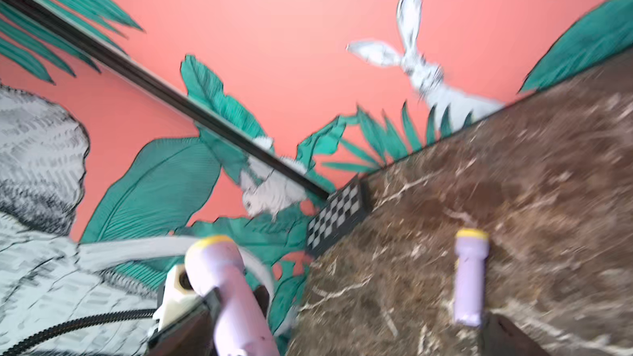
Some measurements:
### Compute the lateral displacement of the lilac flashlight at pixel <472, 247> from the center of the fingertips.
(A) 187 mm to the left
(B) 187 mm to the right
B

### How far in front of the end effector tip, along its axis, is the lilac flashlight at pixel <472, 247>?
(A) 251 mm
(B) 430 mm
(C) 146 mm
A

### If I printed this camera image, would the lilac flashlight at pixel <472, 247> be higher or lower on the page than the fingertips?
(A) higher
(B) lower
A

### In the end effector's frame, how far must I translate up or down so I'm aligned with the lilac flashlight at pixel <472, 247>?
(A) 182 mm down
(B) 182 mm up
A

